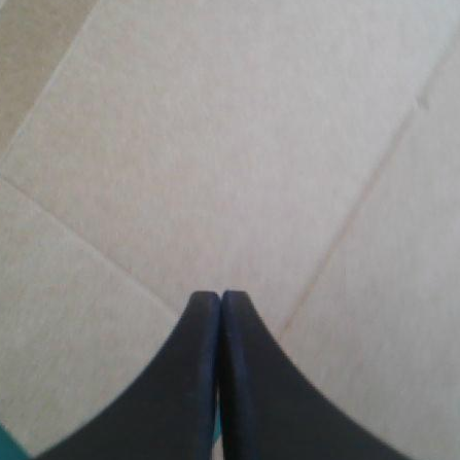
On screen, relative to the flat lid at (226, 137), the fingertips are lower.
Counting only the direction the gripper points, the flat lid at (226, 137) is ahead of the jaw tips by 6.2 in.
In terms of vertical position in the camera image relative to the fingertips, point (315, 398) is further down.
